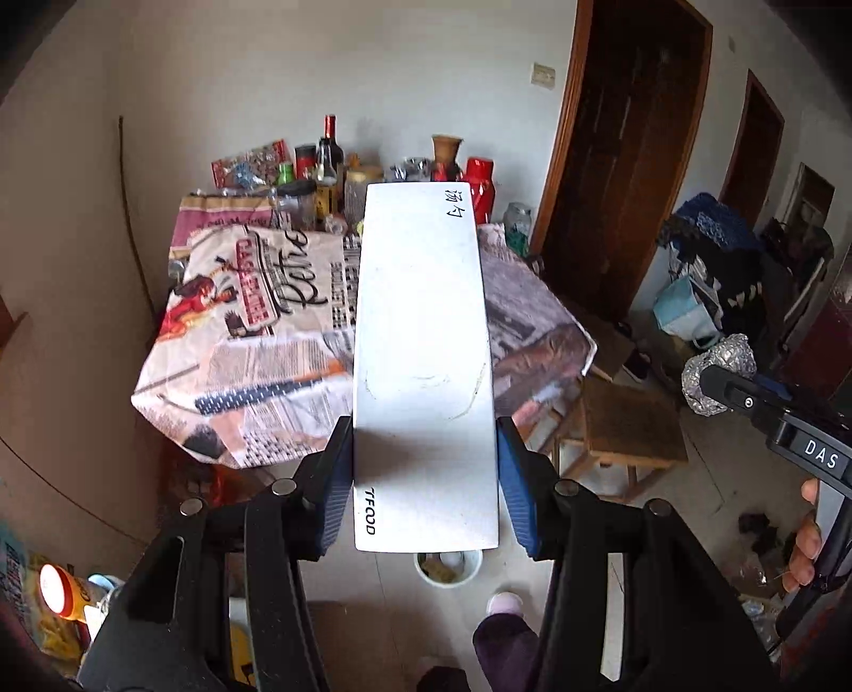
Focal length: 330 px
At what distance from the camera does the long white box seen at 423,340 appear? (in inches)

4.7

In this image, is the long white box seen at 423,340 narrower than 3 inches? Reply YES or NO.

YES

